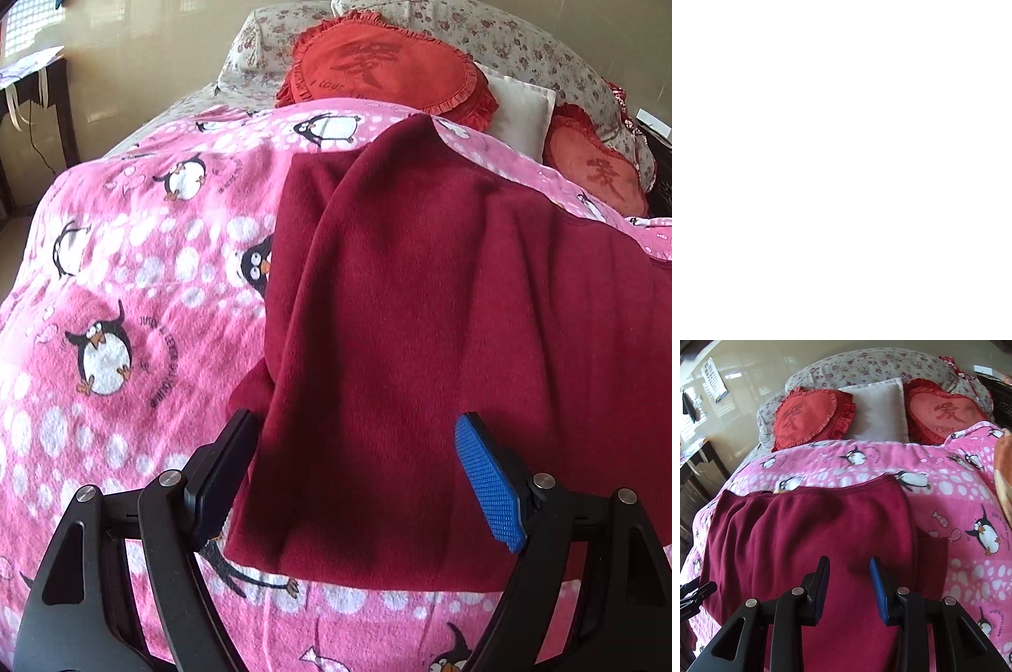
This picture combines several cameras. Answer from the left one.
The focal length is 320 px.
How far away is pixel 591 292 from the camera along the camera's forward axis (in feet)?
0.477

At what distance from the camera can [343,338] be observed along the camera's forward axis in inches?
5.11

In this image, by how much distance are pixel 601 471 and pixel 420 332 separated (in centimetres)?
11.8

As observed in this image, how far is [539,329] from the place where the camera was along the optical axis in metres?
0.131

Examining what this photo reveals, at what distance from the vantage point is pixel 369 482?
0.363 ft

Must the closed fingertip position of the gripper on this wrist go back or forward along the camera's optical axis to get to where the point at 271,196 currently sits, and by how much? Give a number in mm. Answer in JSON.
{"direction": "forward", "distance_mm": 52}

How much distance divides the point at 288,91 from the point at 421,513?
73.0 centimetres

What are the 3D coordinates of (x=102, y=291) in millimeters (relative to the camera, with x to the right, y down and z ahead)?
(-147, -28, 159)

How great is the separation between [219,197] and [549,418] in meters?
0.219

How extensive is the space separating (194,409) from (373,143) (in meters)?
0.170

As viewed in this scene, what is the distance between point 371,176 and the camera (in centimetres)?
15.0

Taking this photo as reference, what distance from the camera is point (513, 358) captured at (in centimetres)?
12.4

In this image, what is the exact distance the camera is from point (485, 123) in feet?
1.468

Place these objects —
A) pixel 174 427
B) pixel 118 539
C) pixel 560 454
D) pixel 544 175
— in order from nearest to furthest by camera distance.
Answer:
pixel 118 539 < pixel 560 454 < pixel 174 427 < pixel 544 175

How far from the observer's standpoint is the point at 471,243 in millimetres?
146

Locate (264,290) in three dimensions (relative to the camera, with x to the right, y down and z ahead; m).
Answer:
(-0.040, -0.025, 0.175)

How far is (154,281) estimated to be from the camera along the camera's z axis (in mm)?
166

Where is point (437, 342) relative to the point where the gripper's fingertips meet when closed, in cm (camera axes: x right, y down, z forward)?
(3.6, -3.3, 0.2)

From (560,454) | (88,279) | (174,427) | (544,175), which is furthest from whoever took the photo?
(544,175)

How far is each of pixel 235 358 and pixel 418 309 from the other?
92mm

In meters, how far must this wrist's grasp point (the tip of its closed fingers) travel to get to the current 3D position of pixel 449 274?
0.079

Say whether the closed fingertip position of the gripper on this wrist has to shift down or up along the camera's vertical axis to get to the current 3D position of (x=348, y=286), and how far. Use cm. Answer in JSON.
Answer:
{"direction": "up", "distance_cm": 5.7}

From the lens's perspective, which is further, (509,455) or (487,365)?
(487,365)

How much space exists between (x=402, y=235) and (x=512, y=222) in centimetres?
7.0

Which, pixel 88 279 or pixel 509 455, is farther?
pixel 88 279

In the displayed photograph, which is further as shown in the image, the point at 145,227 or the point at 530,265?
the point at 145,227

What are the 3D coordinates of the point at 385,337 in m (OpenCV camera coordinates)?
(0.021, 0.001, 0.132)
